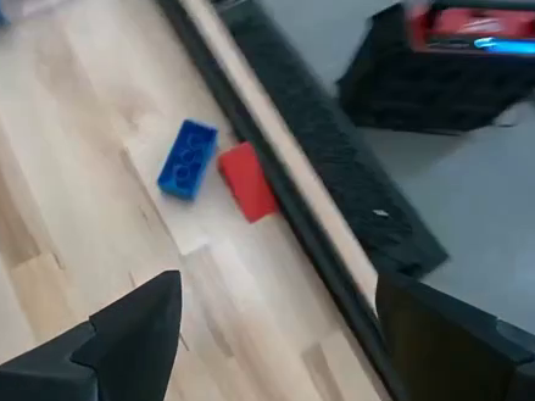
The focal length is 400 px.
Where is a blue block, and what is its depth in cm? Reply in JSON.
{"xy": [193, 148], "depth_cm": 33.9}
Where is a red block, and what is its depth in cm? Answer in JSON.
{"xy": [239, 168], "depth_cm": 33.7}
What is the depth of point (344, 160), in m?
0.670
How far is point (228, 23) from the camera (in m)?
0.726
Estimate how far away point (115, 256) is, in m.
0.328
